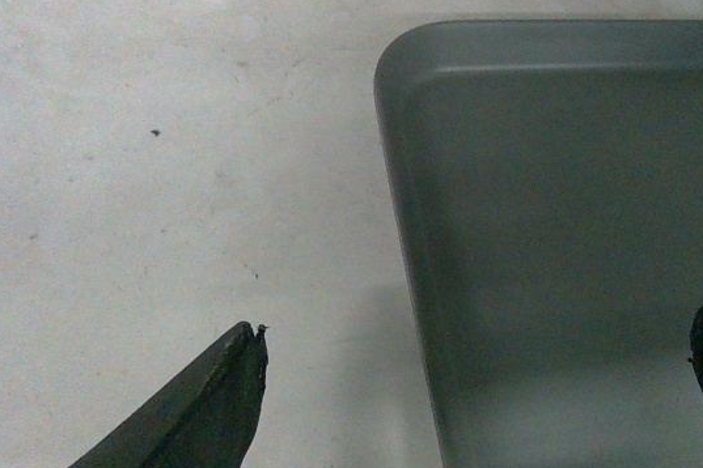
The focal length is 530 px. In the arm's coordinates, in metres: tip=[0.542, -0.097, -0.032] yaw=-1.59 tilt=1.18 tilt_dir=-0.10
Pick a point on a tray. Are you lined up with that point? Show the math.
Tray: at (602, 178)
Spot straight below the gripper: (443, 386)
Error right in the picture ~ 0.056 m
Error up in the picture ~ 0.070 m
Picture right, in the arm's axes = (cos(yaw), sin(yaw)) = (cos(-1.59), sin(-1.59)) = (-0.019, -1.000)
Picture up, in the arm's axes = (-sin(yaw), cos(yaw)) = (1.000, -0.019)
Move = error right * picture right + error up * picture up = 0.056 * (-0.019, -1.000) + 0.070 * (1.000, -0.019) = (0.069, -0.057) m
Goal = tip + move = (0.542, -0.097) + (0.069, -0.057) = (0.611, -0.154) m
Distance to move = sqrt(0.069**2 + (-0.057)**2) = 0.089 m
Lined up (within 0.02 m)? 0.089 >= 0.02, so no
